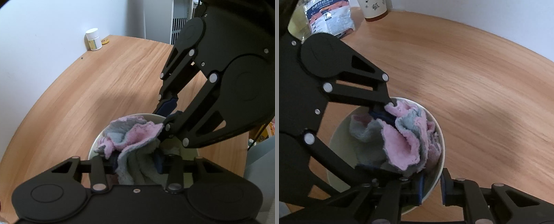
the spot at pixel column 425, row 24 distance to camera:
36 centimetres
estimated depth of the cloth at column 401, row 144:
12 centimetres
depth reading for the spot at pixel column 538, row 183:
16 centimetres
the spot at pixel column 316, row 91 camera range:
10 centimetres
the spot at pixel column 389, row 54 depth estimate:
32 centimetres
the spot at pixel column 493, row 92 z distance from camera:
24 centimetres
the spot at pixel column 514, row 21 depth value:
26 centimetres
